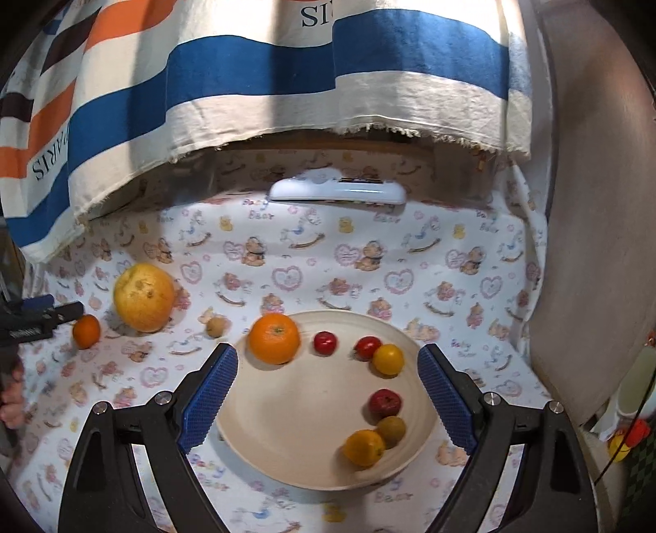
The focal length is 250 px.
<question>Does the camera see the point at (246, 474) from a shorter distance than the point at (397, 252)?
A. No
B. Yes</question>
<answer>B</answer>
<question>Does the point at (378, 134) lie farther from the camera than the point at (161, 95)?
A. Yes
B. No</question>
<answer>A</answer>
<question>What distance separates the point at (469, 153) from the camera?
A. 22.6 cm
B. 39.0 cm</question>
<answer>A</answer>
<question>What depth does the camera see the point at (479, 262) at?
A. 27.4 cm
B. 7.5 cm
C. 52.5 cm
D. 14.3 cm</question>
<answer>A</answer>
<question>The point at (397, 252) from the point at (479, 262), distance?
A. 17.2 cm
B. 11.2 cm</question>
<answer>B</answer>
